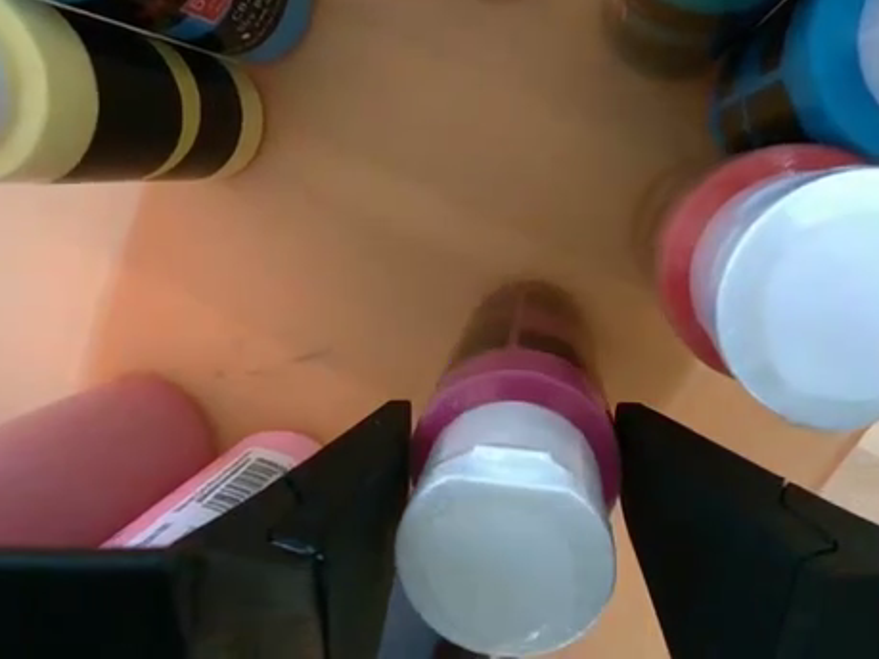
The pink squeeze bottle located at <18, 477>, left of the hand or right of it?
Left
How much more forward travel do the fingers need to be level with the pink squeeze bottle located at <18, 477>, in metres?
About 0.022 metres
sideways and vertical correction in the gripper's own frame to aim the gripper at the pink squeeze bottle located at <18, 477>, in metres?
Left by 0.109 metres, down by 0.026 metres
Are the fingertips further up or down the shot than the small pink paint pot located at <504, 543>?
Up
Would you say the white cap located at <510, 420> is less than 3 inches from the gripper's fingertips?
Yes
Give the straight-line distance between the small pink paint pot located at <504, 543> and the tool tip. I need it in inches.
About 1.5 inches
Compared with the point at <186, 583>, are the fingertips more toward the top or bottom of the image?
Top
